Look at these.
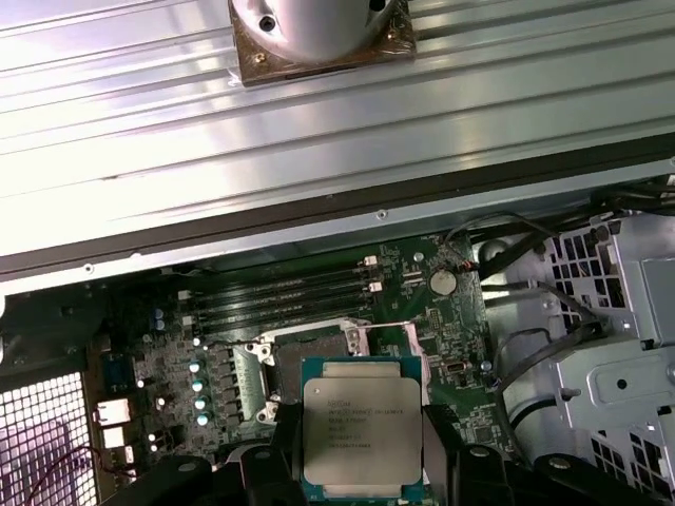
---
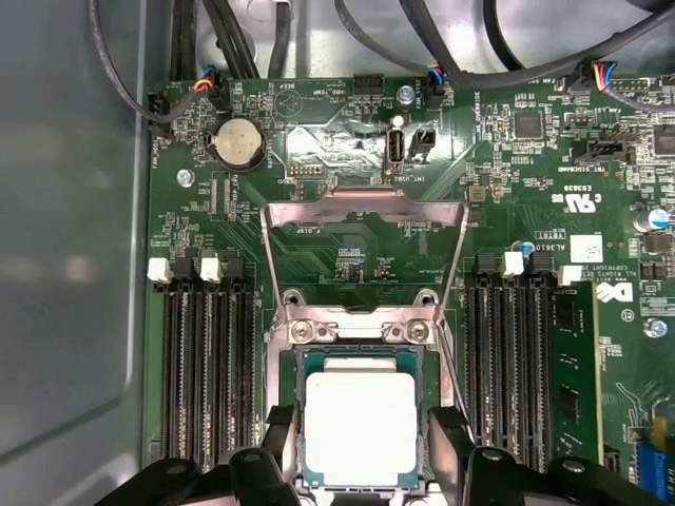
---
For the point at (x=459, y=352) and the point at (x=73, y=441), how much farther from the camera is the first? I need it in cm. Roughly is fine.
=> Around 3 cm deeper.
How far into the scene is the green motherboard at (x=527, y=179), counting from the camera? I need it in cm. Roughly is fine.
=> Depth: 17 cm.
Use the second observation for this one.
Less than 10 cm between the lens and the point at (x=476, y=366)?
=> No
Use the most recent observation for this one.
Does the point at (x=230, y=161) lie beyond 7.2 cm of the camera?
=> Yes
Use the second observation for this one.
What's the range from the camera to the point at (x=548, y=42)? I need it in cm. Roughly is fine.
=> Roughly 19 cm from the viewpoint.
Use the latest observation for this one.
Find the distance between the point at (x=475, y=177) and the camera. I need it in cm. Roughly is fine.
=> 18 cm from the camera.
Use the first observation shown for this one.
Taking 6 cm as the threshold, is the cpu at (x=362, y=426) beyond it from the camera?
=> Yes
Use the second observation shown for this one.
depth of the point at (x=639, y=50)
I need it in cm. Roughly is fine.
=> It's about 19 cm away.
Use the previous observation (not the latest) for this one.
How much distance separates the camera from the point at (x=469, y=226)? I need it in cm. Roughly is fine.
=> About 33 cm.
